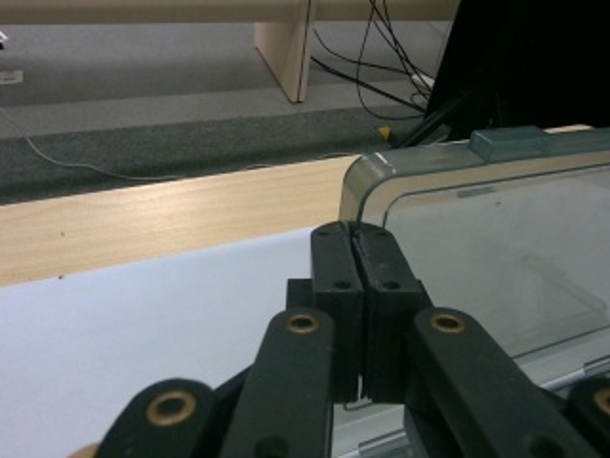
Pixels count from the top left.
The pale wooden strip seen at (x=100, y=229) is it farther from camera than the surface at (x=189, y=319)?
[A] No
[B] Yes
[B]
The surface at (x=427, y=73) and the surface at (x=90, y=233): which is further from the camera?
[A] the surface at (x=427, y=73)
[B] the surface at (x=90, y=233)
[A]
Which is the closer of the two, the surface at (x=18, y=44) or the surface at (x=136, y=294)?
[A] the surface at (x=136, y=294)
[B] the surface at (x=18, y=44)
[A]
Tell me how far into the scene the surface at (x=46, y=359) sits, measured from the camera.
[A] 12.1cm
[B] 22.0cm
[B]
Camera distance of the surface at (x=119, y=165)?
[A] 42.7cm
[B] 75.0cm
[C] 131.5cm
[C]
